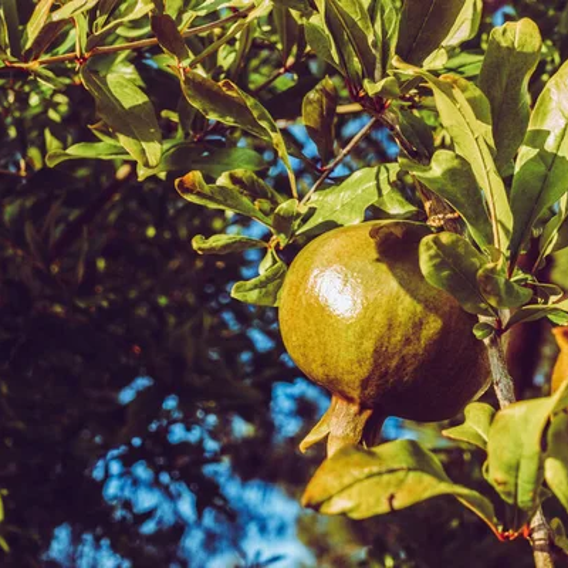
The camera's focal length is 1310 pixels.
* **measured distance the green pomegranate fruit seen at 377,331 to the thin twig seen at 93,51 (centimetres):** 15.5
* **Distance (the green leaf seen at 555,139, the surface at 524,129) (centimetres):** 1.7
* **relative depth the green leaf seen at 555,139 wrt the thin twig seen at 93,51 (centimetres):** -7.1
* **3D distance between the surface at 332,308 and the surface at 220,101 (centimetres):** 8.8
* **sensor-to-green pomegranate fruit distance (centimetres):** 42.9
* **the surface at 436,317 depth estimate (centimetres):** 43.0
